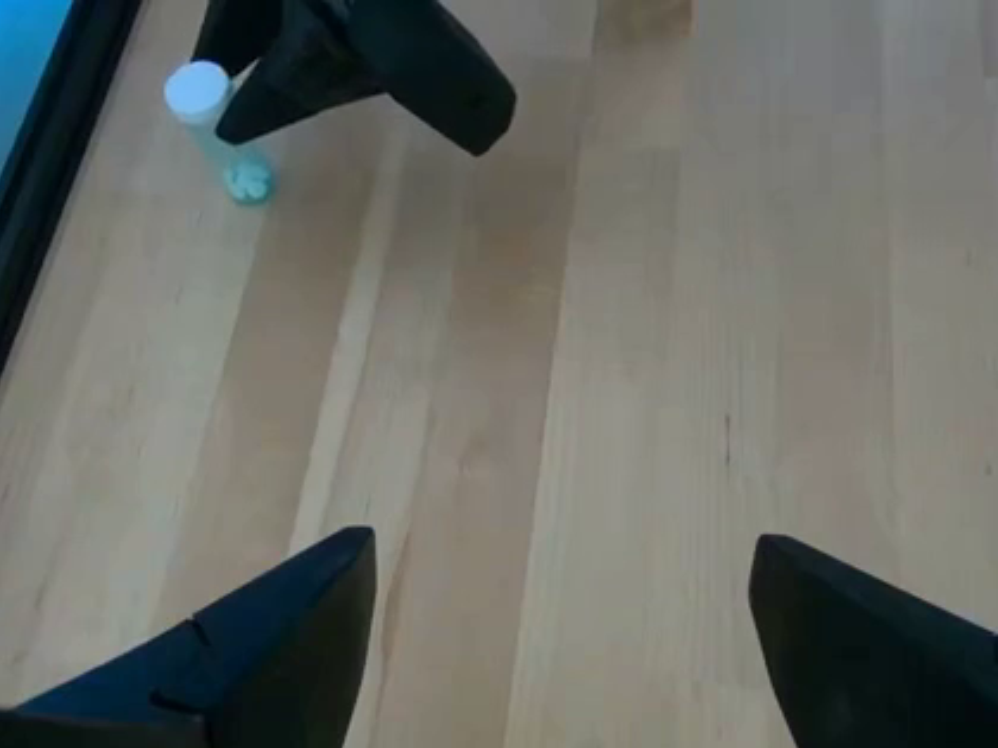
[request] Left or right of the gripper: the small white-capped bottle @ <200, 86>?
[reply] Left.
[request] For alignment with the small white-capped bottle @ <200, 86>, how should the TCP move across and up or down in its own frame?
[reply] 0.130 meters left / 0.083 meters up.
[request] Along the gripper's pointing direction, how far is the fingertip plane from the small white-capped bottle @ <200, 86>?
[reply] Roughly 0.241 meters.
